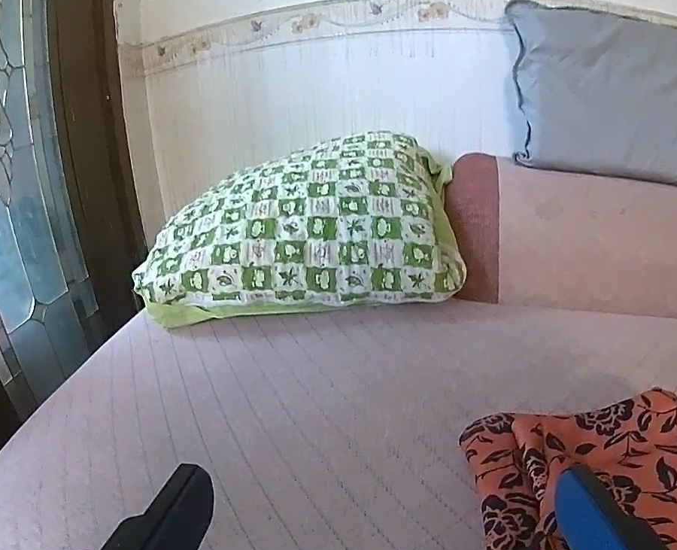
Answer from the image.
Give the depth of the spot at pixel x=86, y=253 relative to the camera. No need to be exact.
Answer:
The depth is 106 cm.
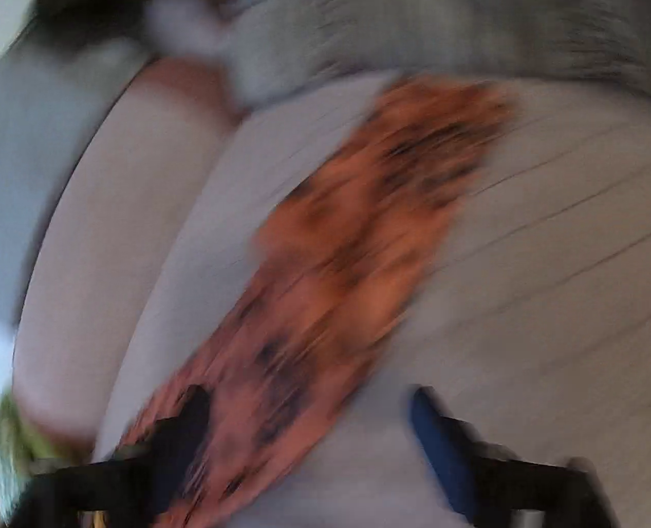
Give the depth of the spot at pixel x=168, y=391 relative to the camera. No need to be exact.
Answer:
The depth is 25 cm.
